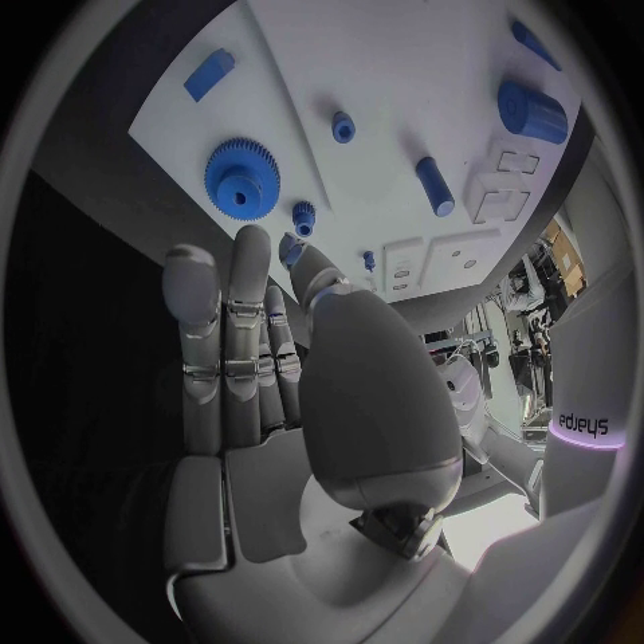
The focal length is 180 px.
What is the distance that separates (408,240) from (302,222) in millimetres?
134

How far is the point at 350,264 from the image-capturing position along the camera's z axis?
239 mm

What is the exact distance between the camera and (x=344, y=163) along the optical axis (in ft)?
0.359

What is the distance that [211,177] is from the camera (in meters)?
0.104

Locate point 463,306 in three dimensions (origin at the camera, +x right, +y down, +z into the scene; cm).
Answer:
(41.4, -3.5, 41.3)

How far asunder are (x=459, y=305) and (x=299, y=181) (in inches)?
19.07

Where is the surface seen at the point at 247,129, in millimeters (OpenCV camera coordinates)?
(-47, -104, 90)

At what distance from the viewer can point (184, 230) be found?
0.517 feet

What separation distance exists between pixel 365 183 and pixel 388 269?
12.9 cm

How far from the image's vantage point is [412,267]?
0.234 m

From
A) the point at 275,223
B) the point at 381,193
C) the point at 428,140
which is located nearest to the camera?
the point at 428,140

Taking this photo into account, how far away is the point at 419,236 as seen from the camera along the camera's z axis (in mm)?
190

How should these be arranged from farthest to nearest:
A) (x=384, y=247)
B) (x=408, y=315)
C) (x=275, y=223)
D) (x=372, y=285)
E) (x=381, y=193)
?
(x=408, y=315) → (x=372, y=285) → (x=384, y=247) → (x=275, y=223) → (x=381, y=193)

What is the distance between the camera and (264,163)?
104mm

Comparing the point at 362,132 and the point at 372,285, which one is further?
the point at 372,285

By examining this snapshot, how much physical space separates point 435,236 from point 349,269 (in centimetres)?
12.1

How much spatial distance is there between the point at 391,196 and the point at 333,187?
0.051 metres

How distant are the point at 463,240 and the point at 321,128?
0.208 metres

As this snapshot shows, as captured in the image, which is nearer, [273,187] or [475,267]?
[273,187]

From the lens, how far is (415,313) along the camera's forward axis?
0.427 m

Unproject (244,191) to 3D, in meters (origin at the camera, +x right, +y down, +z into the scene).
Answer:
(-0.053, -0.076, 0.112)

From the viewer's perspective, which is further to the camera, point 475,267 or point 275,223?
point 475,267

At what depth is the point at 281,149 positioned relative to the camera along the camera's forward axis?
10.6 cm
